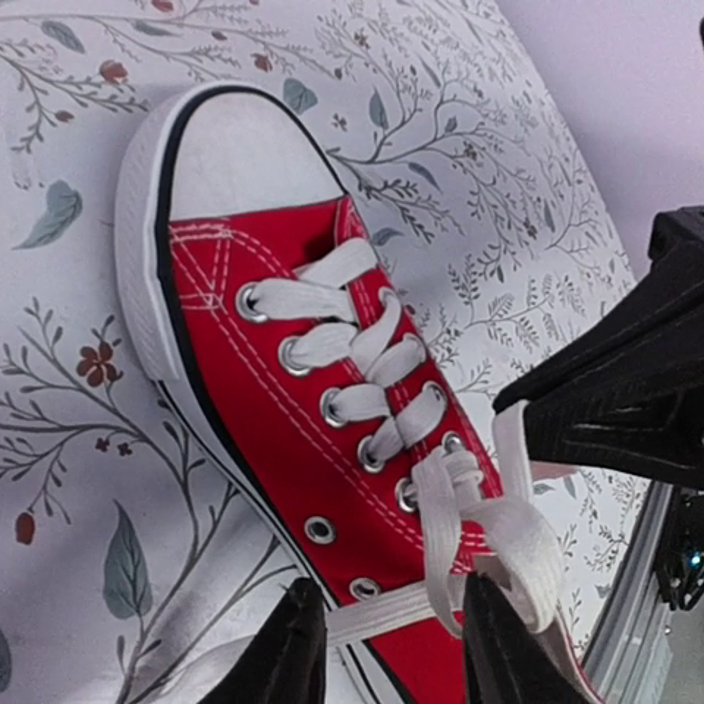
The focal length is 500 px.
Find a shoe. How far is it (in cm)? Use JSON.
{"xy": [275, 336], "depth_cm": 11.7}
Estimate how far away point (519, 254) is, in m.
0.330
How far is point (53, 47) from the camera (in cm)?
12.9
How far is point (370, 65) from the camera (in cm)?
26.7
